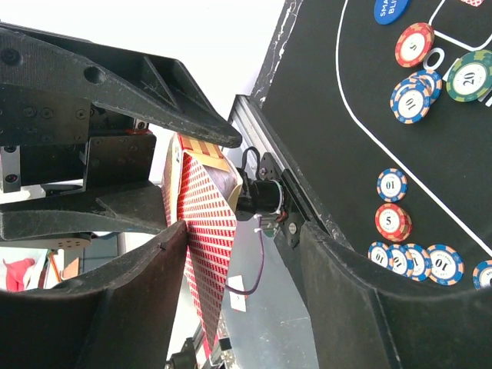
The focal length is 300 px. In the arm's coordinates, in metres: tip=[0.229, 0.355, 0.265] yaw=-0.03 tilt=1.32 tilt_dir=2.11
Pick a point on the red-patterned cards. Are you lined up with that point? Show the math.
Red-patterned cards: at (204, 231)
Spot straight below the gripper: (243, 227)
Error right in the image: about 0.011 m, after correcting for the viewing angle (in raw pixels, the point is left of the landing spot)
Error up in the image: about -0.001 m
Image right, in the arm's axes = (cos(yaw), sin(yaw)) = (cos(-0.03), sin(-0.03)) = (1.000, -0.030)
Image up, in the arm's axes = (-sin(yaw), cos(yaw)) = (0.030, 1.000)
Move = error right * image right + error up * image up = 0.011 * (1.000, -0.030) + (-0.001) * (0.030, 1.000) = (0.011, -0.001) m
New position = tip + move = (0.229, 0.355) + (0.011, -0.001) = (0.240, 0.354) m
Length of the move = sqrt(0.011^2 + (-0.001)^2) = 0.011 m
Lined up (within 0.02 m)? 0.011 < 0.02, so yes
